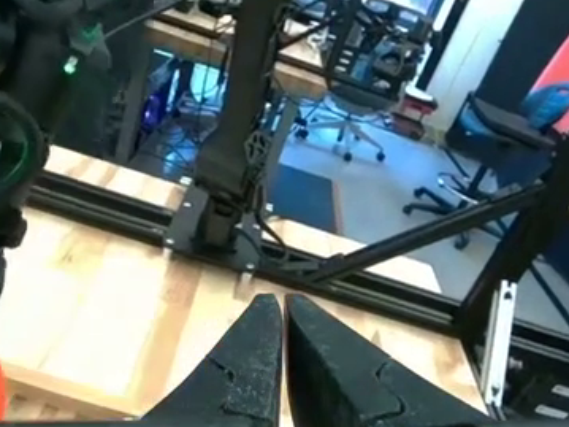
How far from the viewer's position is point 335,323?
9.0 cm

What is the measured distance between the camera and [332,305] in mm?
704

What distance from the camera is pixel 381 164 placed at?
4.220 metres

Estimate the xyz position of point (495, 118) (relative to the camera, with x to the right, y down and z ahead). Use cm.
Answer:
(136.3, -61.7, 350.3)

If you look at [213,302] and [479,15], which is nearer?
[213,302]

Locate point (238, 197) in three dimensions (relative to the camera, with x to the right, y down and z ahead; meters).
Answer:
(-0.058, -0.019, 0.631)

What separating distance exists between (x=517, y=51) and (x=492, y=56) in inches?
11.27

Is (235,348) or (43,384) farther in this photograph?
(43,384)

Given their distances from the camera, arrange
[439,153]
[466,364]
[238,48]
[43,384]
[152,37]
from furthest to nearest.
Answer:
[439,153], [152,37], [466,364], [238,48], [43,384]

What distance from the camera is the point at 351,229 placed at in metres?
3.012

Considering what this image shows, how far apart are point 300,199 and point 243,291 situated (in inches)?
97.80

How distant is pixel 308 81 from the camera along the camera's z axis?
2.026 meters

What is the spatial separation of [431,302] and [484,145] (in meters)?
3.267

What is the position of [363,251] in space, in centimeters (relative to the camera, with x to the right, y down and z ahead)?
(10.3, 5.1, 69.1)

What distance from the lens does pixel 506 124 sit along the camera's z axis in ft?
11.176

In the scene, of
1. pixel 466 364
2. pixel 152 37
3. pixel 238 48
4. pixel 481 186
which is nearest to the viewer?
pixel 238 48

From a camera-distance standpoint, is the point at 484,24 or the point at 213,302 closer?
the point at 213,302

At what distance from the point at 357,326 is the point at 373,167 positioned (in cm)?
352.7

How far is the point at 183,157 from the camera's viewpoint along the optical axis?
8.737ft

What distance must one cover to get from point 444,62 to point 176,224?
526.5cm

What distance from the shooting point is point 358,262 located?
694mm

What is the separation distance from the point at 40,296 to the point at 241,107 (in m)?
0.298

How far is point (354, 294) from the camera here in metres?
0.719
